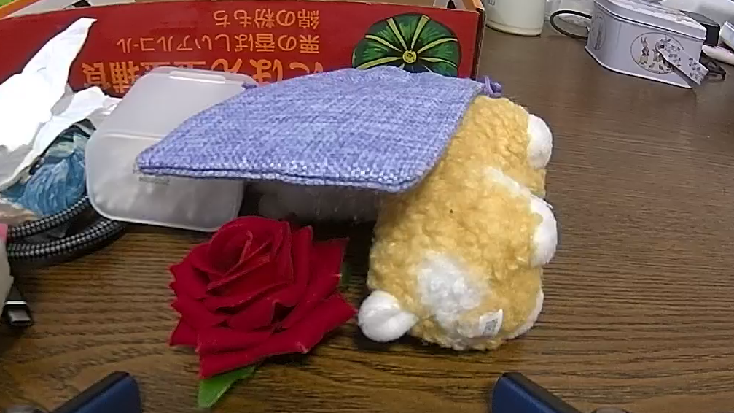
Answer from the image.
Query: For my lab report, what is the width of the yellow plush toy?
[A] 0.106 m [B] 0.053 m
Result: [B]
Query: I'd like the distance from the camera to the yellow plush toy.
[A] 0.270 m [B] 0.146 m
Result: [B]
